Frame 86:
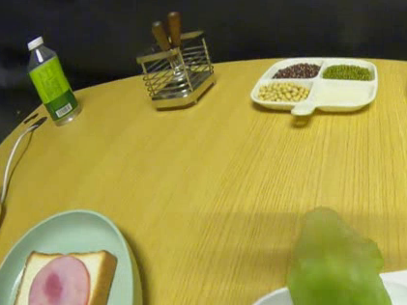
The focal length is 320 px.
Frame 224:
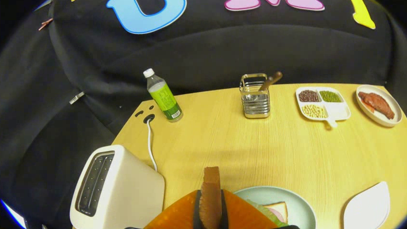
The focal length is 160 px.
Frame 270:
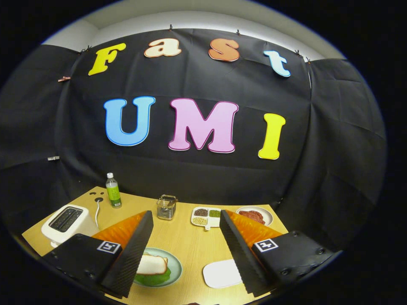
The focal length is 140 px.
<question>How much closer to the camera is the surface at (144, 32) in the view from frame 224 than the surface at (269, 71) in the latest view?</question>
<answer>17.0 cm</answer>
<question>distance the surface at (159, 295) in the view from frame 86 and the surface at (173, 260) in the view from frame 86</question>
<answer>3.8 cm</answer>
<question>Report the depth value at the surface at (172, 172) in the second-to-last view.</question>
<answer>36.8 cm</answer>
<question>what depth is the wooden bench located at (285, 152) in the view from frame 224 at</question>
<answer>31.6 cm</answer>
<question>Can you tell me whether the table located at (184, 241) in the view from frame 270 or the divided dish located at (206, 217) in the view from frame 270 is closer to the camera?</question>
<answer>the table</answer>
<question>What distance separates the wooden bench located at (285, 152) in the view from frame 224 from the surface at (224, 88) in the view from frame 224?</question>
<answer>42.3 cm</answer>
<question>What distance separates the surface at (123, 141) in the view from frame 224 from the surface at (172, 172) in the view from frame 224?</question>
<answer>31.7 cm</answer>
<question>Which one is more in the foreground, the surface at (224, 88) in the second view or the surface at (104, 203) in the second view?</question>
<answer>the surface at (104, 203) in the second view</answer>
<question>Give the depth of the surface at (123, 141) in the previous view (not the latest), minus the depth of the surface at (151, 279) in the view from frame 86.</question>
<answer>32.1 cm</answer>
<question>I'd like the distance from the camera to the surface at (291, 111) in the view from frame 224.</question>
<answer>41.6 cm</answer>
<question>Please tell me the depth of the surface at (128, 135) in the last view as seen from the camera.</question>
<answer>71.9 cm</answer>
